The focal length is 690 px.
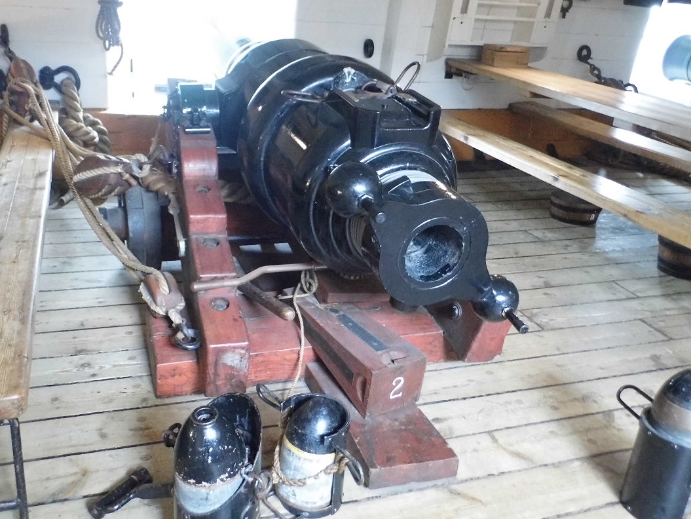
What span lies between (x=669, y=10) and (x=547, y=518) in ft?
15.2

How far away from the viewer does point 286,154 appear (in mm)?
1698

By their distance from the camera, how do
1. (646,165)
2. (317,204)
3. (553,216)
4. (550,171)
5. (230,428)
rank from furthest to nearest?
(646,165) → (553,216) → (550,171) → (317,204) → (230,428)

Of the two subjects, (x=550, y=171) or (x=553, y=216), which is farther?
(x=553, y=216)

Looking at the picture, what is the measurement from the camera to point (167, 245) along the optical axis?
2.40m

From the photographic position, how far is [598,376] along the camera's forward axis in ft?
6.92

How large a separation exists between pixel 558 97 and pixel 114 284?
2.22m

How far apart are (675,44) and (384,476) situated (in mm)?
4022

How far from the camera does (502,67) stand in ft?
12.7

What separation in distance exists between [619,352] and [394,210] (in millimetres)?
1287

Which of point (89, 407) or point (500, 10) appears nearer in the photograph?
point (89, 407)

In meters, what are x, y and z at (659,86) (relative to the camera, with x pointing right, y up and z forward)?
(2.35, 1.30, 5.28)

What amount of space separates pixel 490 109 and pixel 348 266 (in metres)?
2.96

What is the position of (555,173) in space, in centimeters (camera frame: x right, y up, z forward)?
(78, 32, 262)

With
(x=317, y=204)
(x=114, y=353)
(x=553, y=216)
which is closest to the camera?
(x=317, y=204)

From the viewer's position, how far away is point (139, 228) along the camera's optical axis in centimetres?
221

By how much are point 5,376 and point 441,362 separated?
1271mm

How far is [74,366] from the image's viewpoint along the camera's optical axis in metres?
1.88

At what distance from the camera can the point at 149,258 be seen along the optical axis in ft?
7.40

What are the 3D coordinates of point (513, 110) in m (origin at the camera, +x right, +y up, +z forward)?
(1.04, 0.93, 4.32)

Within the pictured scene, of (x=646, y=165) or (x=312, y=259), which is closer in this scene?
(x=312, y=259)

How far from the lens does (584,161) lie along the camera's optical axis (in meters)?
4.47

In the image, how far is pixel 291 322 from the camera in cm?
188
